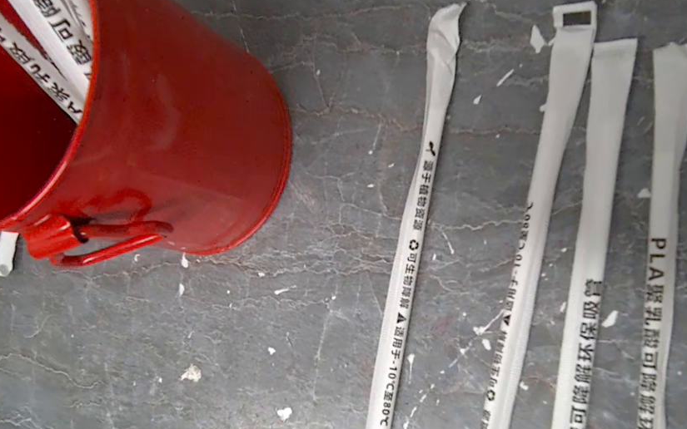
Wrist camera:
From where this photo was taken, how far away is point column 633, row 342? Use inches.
Its depth is about 7.9in.
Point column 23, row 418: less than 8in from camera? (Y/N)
N
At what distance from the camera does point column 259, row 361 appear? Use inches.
Around 10.1in.
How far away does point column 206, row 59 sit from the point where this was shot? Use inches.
Roughly 8.2in from the viewpoint.
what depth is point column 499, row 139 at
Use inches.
It's 9.0in away.
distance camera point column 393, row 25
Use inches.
The camera is 9.8in from point column 393, row 25.
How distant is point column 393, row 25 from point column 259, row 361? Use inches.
~5.9in
